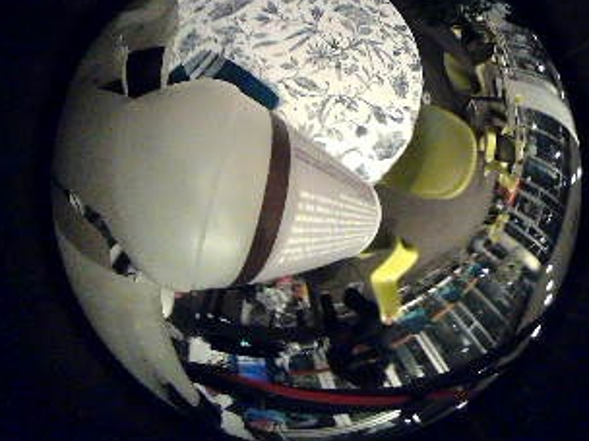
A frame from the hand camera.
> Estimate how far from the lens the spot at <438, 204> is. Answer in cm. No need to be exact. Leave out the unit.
125
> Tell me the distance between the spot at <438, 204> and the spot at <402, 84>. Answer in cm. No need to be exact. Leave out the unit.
181
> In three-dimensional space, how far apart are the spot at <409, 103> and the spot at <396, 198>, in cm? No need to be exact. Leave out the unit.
112
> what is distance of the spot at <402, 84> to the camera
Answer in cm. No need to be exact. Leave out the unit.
21
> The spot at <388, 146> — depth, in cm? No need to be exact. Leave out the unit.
31
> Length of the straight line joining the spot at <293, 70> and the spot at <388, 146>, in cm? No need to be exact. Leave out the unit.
31
